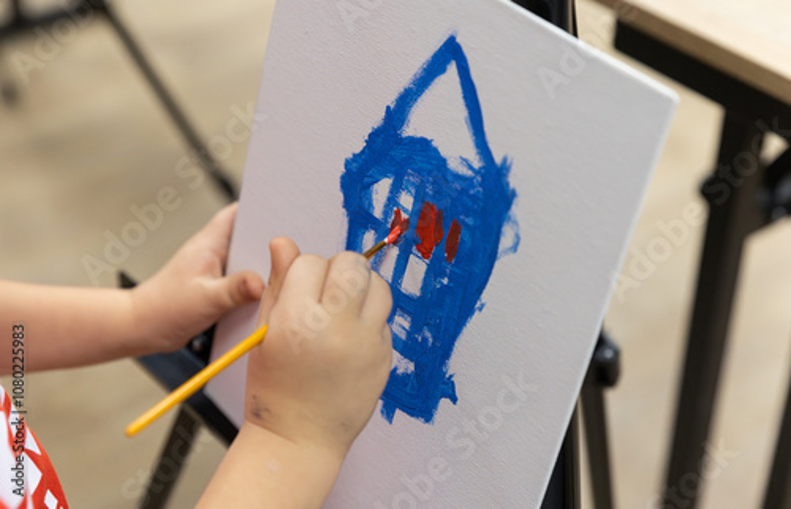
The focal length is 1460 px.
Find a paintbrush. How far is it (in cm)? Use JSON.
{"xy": [241, 348], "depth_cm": 65.9}
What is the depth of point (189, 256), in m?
0.804
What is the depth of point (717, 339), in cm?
96.9
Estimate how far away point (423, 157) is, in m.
0.679
